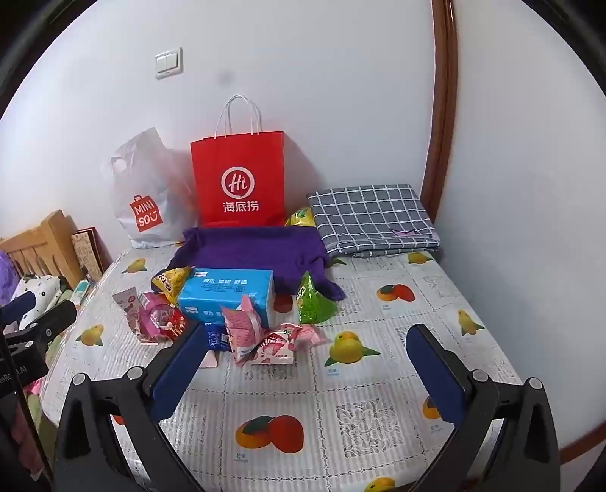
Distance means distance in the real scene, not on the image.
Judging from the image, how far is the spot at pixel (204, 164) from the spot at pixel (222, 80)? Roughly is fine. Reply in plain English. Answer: Somewhere around 25 cm.
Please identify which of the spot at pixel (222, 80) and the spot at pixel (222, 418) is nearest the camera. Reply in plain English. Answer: I'd say the spot at pixel (222, 418).
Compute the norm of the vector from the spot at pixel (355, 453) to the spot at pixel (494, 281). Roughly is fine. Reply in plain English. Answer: Around 52 cm.
